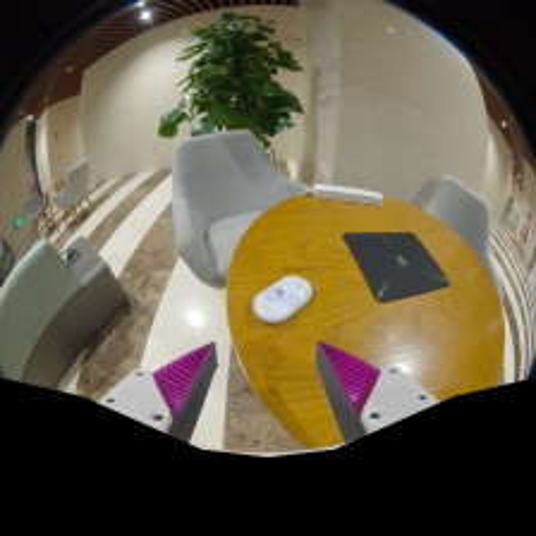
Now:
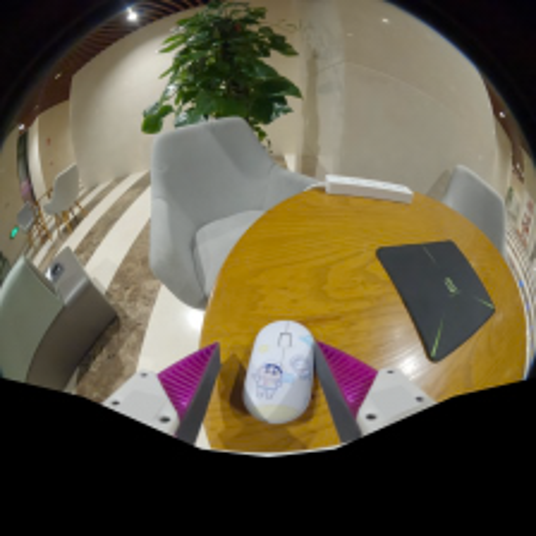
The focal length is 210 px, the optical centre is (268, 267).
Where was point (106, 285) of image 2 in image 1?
[118, 274]
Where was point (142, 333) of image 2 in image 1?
[152, 317]
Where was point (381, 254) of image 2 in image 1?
[347, 238]
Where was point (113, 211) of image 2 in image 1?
[122, 208]
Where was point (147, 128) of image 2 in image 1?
[163, 132]
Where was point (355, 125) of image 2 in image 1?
[346, 141]
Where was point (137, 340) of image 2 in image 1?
[147, 323]
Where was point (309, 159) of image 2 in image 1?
[309, 166]
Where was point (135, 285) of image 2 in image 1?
[145, 275]
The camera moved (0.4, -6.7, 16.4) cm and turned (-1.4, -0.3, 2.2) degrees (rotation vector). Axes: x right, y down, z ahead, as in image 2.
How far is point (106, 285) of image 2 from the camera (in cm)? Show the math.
In image 1: (118, 274)
Lens distortion: too large to triangulate
Depth by eye ≈ 124.4 cm
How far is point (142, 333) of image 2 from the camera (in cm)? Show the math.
In image 1: (152, 317)
Lens distortion: too large to triangulate
Depth by eye ≈ 100.1 cm
